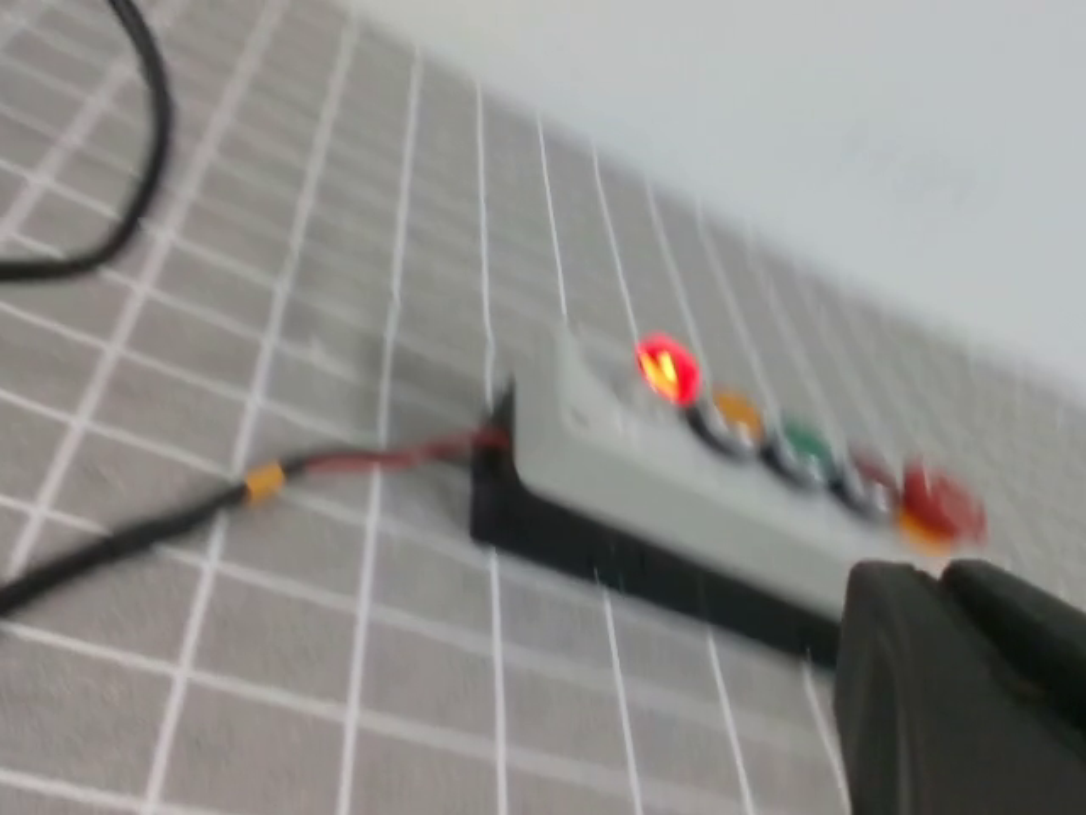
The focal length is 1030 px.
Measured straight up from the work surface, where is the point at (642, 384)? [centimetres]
7.6 centimeters
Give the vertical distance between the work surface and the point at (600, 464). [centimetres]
5.6 centimeters
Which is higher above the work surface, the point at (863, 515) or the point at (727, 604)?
the point at (863, 515)
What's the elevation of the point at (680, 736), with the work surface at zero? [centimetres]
0.0 centimeters
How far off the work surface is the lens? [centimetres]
23.8 centimeters
